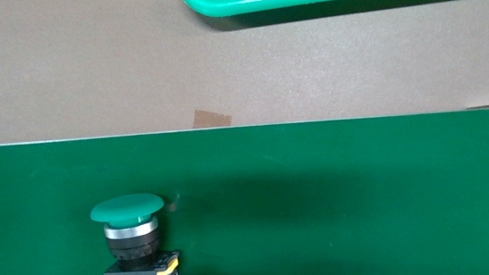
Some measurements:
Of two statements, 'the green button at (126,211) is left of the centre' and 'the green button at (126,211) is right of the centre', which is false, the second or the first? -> the second
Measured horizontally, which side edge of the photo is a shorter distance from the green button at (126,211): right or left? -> left
